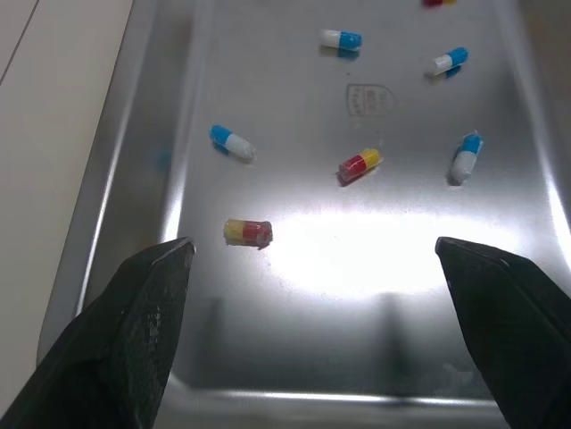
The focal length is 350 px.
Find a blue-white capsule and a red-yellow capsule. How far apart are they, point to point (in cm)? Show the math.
Blue-white capsule: pixel (231, 141), depth ≈ 15.5 cm
Red-yellow capsule: pixel (247, 231), depth ≈ 14.0 cm
Offset in the image plane ≈ 4.0 cm
Depth offset = 15.5 - 14.0 = 1.5 cm
Straight-line distance = √(offset in the image plane² + depth offset²) = √(4.0² + 1.5²) = 4.3 cm
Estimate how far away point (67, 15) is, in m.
0.208
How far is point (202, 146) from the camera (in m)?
0.163
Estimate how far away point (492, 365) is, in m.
0.074
